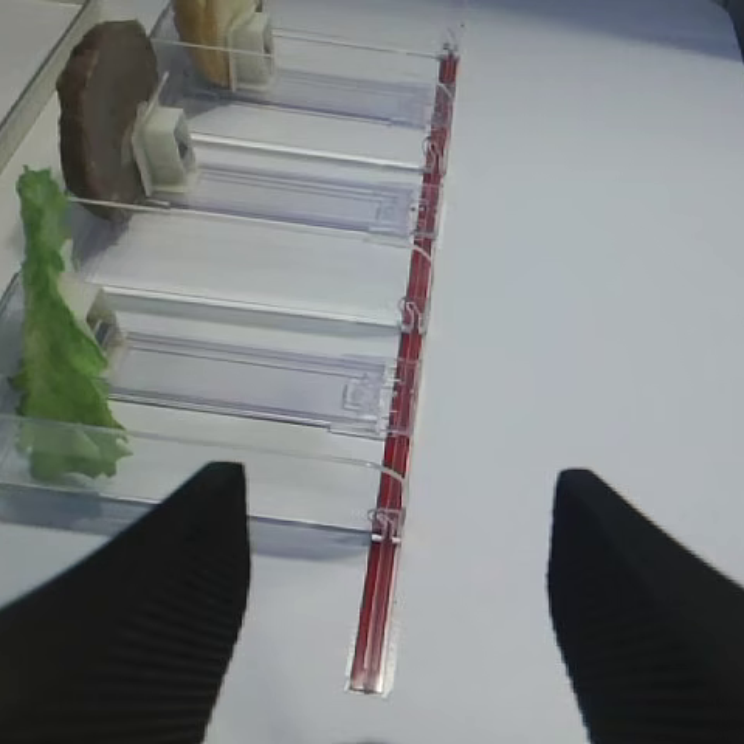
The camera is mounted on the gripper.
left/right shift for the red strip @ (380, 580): left by 1 centimetre
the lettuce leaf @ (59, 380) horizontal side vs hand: left
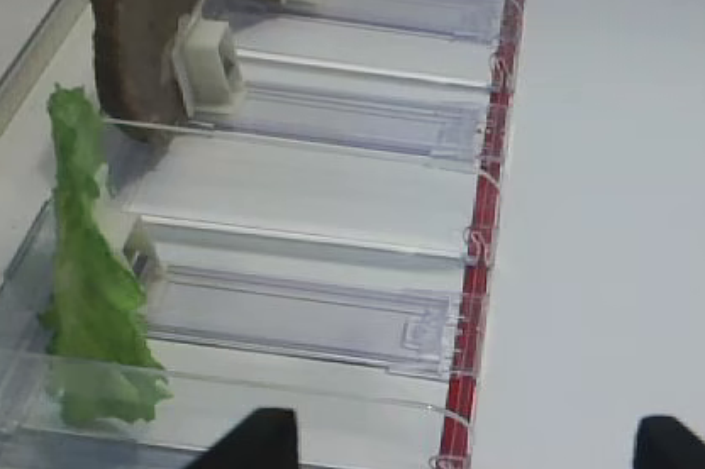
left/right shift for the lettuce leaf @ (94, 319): left by 12 centimetres
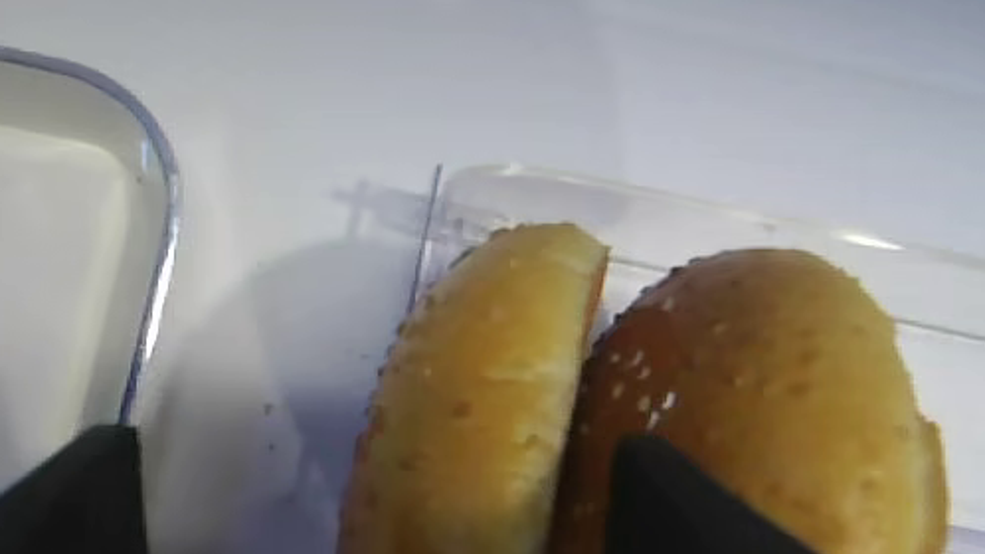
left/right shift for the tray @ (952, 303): right by 13 centimetres
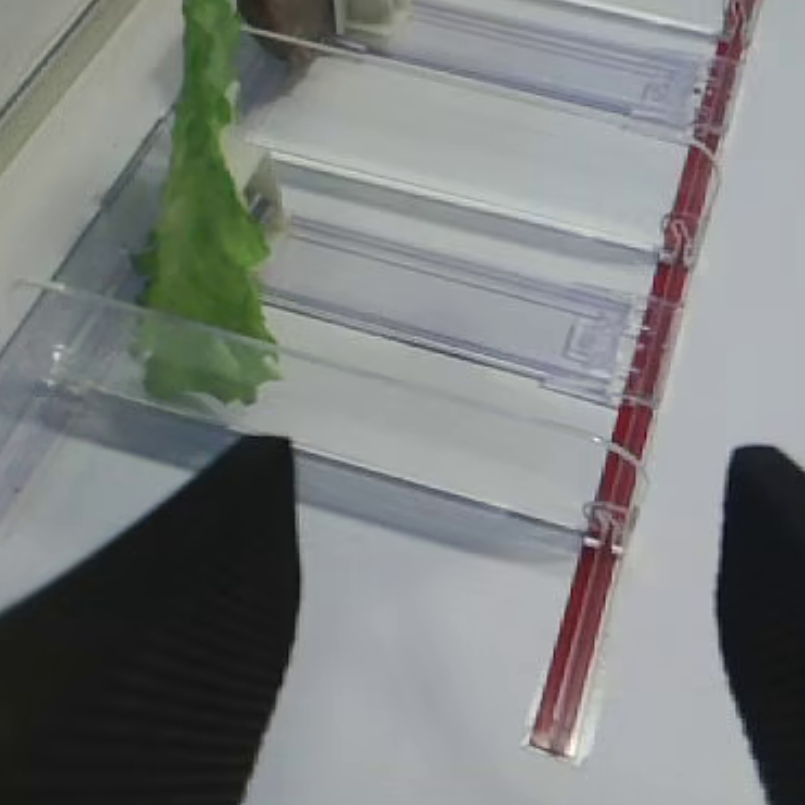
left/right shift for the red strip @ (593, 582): right by 2 centimetres
